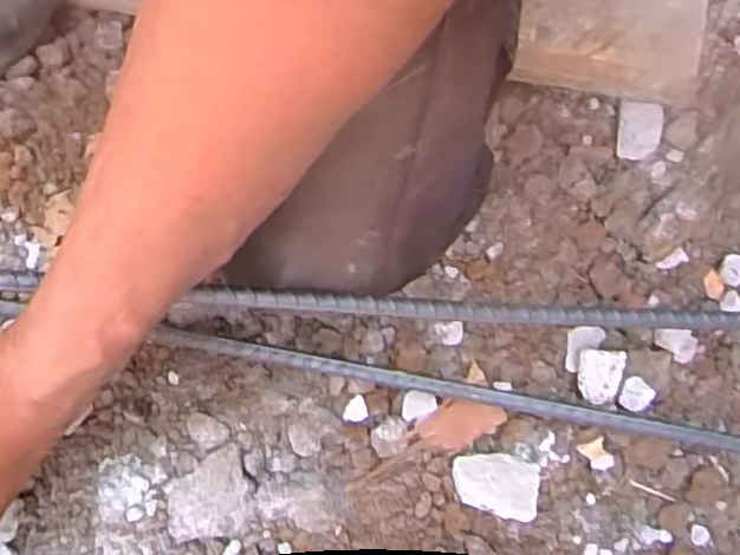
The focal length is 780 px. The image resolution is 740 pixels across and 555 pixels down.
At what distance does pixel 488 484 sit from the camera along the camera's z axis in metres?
0.454

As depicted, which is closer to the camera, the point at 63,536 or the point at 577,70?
the point at 63,536

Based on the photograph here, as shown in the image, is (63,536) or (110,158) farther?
(63,536)

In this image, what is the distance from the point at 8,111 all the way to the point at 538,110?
34.8 cm

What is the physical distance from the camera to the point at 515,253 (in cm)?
50.7

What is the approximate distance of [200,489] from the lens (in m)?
0.435

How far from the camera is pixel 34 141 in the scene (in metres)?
0.499

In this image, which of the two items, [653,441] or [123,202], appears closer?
[123,202]

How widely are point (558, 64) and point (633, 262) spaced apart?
137 mm

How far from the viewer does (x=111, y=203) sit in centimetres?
27.9

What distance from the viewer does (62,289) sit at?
12.01 inches

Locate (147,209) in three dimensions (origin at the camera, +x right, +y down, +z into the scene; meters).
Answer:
(-0.077, -0.024, 0.270)

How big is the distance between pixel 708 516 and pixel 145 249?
361mm

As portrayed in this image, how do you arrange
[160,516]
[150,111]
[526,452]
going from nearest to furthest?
[150,111]
[160,516]
[526,452]

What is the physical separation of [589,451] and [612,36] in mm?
265

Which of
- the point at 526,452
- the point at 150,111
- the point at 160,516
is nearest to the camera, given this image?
the point at 150,111

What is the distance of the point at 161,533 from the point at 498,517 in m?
0.193

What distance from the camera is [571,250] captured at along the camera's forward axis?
505 mm

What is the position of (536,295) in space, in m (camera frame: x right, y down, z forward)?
(0.106, 0.012, 0.498)

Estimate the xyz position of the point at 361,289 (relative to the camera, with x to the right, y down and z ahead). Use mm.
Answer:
(-5, 6, 396)

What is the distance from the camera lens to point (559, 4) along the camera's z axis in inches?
20.06

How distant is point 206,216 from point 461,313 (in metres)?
0.163

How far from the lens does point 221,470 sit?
43.9 cm
